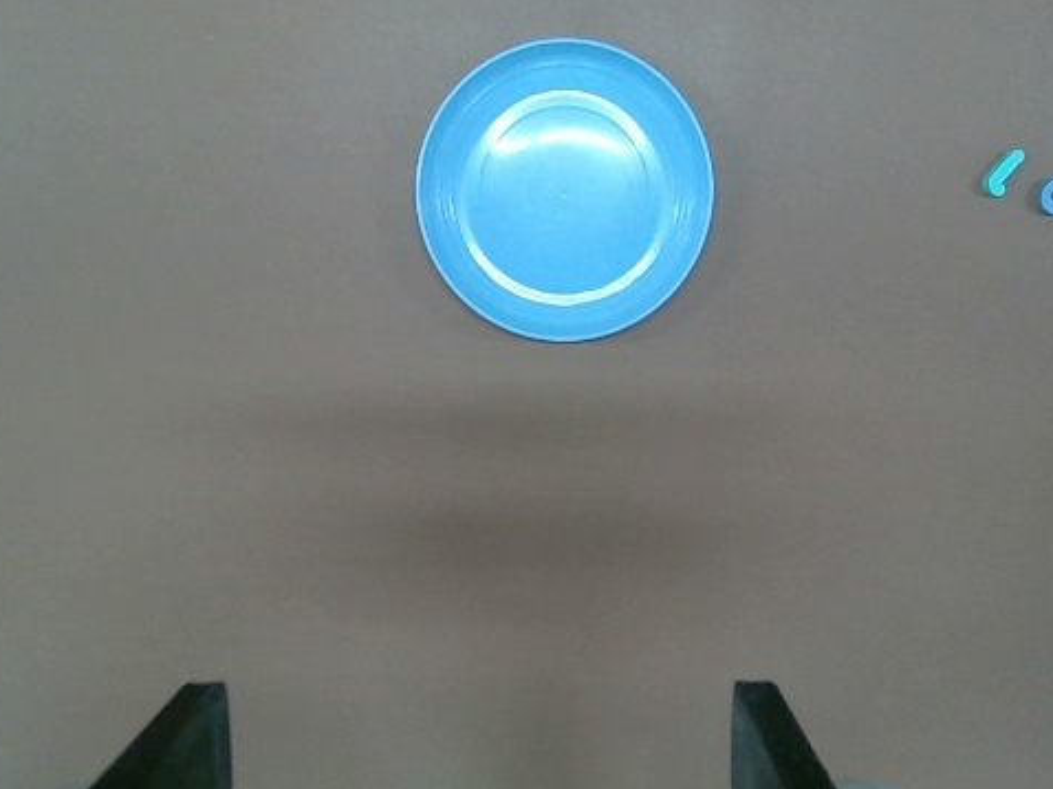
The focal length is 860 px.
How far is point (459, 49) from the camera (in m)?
0.574
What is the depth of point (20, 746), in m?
0.680
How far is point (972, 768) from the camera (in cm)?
67.2
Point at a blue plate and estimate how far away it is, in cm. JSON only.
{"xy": [562, 201], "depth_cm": 58.4}
